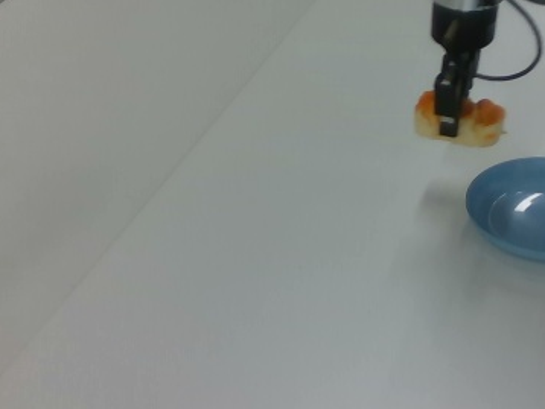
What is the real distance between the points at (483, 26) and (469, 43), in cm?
2.4
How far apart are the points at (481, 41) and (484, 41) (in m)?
0.005
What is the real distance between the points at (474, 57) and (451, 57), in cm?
5.3
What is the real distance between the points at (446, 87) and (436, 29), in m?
0.068
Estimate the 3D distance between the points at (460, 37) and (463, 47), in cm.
1.4
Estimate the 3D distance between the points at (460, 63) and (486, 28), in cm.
4.9
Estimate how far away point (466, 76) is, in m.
1.084
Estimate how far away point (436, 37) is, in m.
1.061
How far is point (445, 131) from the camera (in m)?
1.129
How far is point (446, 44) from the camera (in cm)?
105.4
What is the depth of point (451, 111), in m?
1.082
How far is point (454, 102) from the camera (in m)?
1.068
